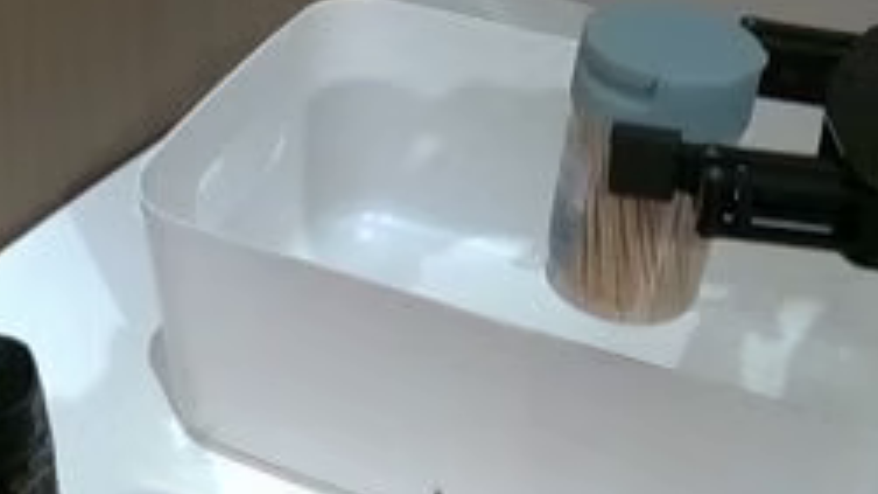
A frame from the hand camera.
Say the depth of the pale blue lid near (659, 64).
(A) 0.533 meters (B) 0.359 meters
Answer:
B
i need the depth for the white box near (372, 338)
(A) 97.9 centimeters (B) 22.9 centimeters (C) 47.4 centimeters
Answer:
C
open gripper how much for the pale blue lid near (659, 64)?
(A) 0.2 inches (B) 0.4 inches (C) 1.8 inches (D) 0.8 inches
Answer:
C
